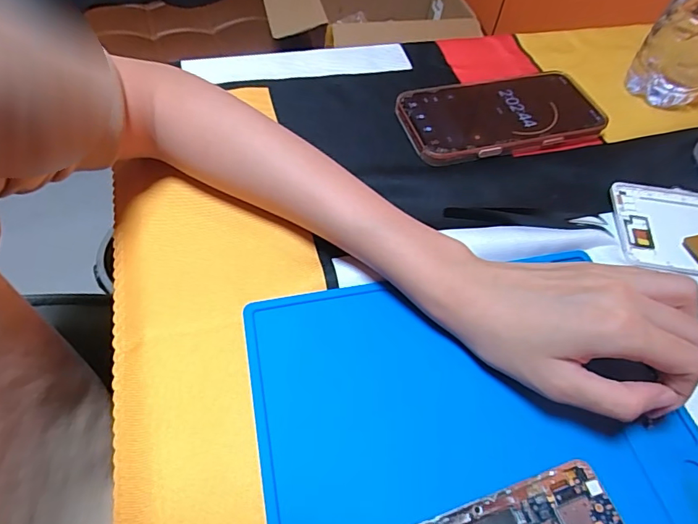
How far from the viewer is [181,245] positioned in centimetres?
29.6

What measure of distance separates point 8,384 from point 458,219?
0.971 ft

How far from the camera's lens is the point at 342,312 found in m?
0.277

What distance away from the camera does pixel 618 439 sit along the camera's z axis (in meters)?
0.242

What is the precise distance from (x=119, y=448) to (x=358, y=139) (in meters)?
0.272

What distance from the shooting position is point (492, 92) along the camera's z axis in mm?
394

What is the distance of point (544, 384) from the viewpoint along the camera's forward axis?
0.746ft

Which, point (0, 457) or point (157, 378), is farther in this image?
point (0, 457)

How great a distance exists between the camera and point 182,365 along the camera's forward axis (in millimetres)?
251

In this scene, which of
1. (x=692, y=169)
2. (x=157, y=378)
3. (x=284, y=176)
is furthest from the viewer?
(x=692, y=169)

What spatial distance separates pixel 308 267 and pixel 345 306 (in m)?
0.036

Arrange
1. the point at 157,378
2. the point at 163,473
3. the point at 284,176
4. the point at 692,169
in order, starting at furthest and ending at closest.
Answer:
the point at 692,169 → the point at 284,176 → the point at 157,378 → the point at 163,473

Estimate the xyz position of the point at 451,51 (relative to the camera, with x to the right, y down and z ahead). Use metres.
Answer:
(0.099, -0.202, 0.443)

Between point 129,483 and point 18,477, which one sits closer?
point 129,483

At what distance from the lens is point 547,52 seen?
18.44 inches

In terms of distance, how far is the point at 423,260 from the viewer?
25.7 cm

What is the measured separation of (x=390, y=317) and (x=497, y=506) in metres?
0.111

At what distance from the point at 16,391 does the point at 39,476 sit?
0.063 meters

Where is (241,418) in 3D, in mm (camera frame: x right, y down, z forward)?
(-55, 80, 237)

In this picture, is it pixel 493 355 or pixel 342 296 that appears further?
pixel 342 296

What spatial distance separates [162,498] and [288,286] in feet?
0.419

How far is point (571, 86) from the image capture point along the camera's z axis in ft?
1.324

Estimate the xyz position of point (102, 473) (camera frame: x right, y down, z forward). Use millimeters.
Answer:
(-176, 151, 330)
